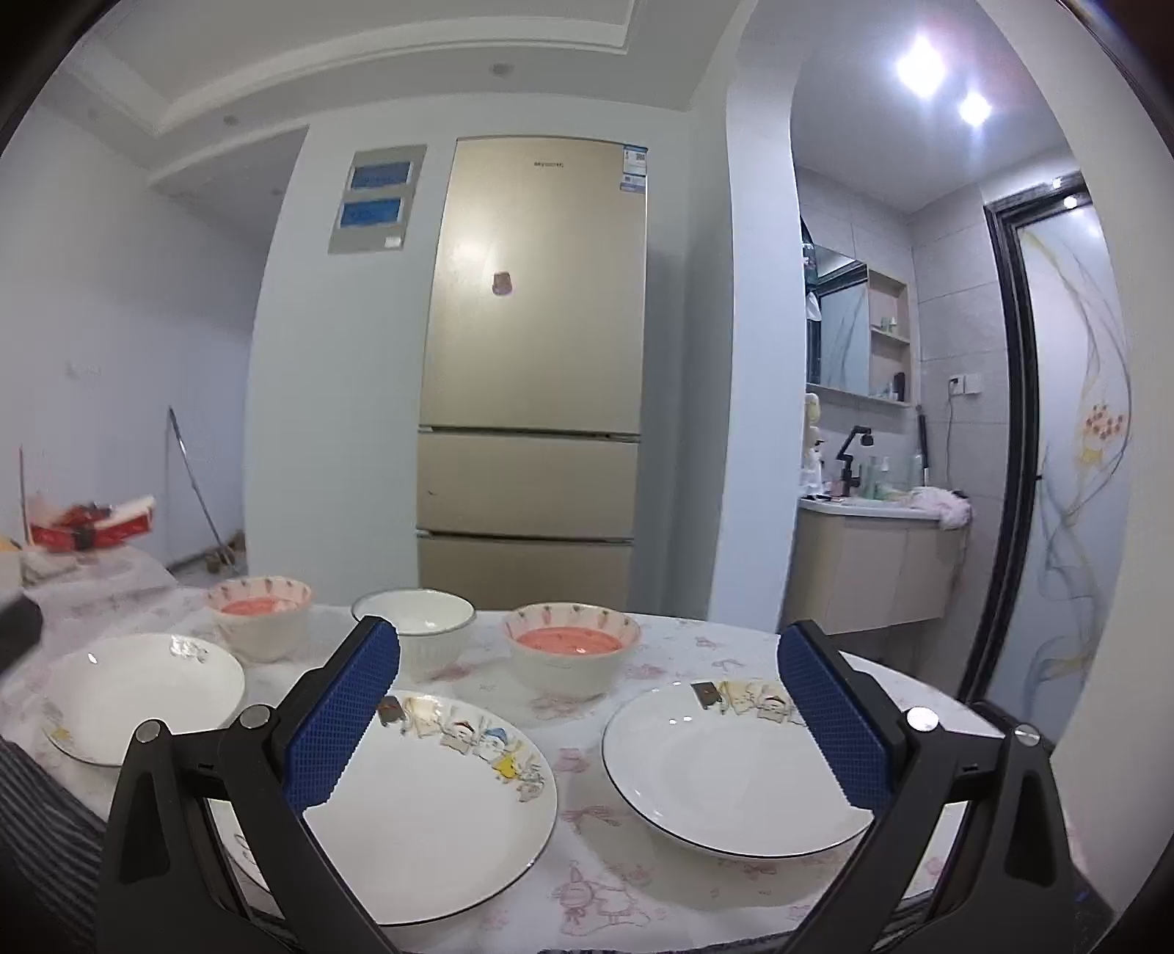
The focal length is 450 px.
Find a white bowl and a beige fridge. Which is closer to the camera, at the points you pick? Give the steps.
White bowl: at (442, 641), depth: about 34.8 cm
Beige fridge: at (536, 316), depth: about 100.5 cm
Compare the depths: 34.8 < 100.5
Closer: white bowl
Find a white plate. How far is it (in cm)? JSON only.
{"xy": [723, 766], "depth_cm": 27.4}
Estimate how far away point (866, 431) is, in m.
1.442
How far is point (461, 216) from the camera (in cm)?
95.7
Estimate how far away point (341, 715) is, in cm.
7.4
